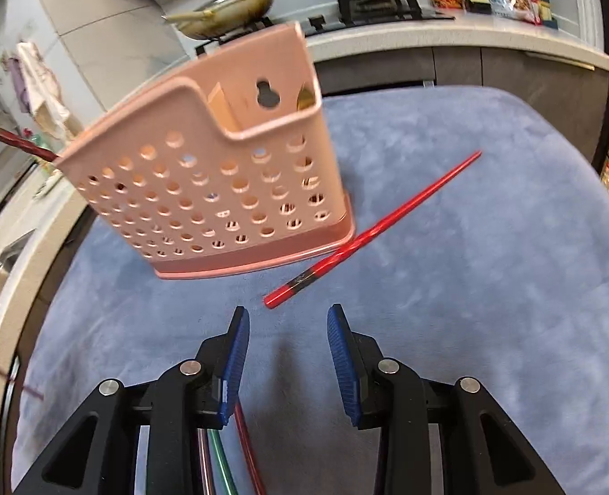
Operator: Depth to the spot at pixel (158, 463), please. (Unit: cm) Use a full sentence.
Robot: The camera is separated from the spot at pixel (158, 463) by 3.9cm.
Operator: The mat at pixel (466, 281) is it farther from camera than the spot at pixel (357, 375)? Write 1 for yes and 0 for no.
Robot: 1
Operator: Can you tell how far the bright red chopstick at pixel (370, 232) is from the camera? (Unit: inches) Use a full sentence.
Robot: Along the camera's viewing axis, the bright red chopstick at pixel (370, 232) is 7.8in out.
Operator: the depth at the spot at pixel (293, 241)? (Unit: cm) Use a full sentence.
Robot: The distance from the camera to the spot at pixel (293, 241) is 19.4cm.
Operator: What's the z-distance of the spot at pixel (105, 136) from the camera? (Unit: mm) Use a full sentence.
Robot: The distance from the camera to the spot at pixel (105, 136) is 113mm.
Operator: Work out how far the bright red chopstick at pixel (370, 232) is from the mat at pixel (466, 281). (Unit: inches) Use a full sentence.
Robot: distance from the bright red chopstick at pixel (370, 232) to the mat at pixel (466, 281) is roughly 3.1in
